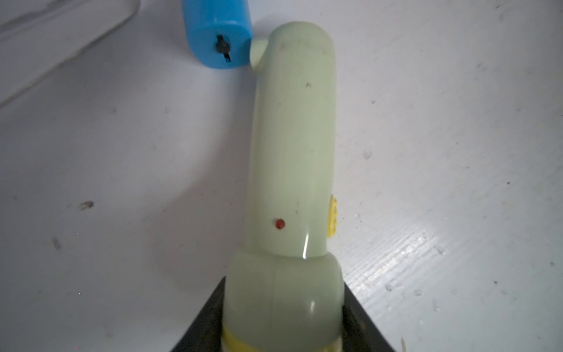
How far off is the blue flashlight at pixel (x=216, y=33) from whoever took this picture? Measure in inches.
roughly 3.3 in
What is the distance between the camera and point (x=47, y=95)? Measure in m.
roughly 0.106 m
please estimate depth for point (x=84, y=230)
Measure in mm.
roughly 105 mm
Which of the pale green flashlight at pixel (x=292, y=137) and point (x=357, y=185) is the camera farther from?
point (x=357, y=185)
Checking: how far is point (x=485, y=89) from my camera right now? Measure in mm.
roughly 120 mm
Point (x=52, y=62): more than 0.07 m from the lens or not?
yes
